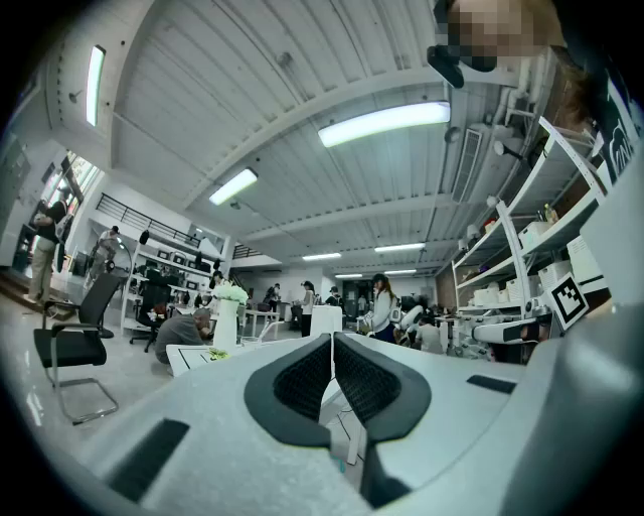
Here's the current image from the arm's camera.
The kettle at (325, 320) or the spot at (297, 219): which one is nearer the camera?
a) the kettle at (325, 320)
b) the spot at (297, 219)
a
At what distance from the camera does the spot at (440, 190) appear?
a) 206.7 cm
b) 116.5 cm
a
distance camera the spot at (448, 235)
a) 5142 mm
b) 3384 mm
b
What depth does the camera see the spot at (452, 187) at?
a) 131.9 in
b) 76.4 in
b
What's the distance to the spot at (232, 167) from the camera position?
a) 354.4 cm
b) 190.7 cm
b
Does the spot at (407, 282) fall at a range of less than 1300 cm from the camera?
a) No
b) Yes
b
